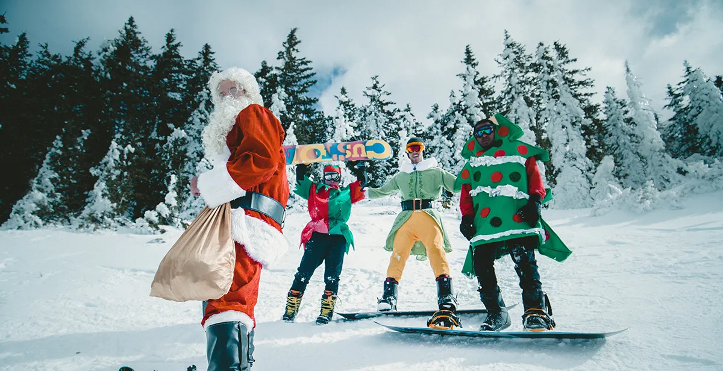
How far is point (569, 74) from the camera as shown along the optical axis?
24.2 metres

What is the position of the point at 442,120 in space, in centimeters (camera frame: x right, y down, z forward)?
(734, -586, 2859)

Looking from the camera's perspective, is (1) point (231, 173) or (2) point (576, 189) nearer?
(1) point (231, 173)

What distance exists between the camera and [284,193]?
6.63ft

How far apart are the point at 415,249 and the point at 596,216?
8.60m

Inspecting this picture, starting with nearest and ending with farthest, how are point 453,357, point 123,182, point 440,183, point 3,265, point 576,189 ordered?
point 453,357 → point 440,183 → point 3,265 → point 123,182 → point 576,189

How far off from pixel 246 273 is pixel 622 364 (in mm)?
2241

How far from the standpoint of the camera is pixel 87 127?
66.8 feet

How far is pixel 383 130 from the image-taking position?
3422 cm

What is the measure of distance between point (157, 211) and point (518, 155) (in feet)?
50.7

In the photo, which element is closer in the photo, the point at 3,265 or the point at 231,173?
the point at 231,173

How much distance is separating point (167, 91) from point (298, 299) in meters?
27.6

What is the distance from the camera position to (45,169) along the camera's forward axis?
15383mm

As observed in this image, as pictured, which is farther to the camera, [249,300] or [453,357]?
[453,357]

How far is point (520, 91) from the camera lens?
2469cm

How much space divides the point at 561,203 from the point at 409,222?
20807 mm

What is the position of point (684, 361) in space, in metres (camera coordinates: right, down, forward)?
(1.84, 1.00, 1.80)

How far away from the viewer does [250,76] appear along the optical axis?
2186 mm

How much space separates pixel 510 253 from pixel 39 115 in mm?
26898

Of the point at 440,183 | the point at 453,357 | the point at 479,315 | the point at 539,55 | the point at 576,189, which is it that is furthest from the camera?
the point at 539,55

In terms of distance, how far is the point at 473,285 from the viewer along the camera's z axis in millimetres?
4637

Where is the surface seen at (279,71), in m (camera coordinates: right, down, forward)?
(-6.82, -9.54, 26.39)

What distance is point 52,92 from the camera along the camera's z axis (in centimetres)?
2091
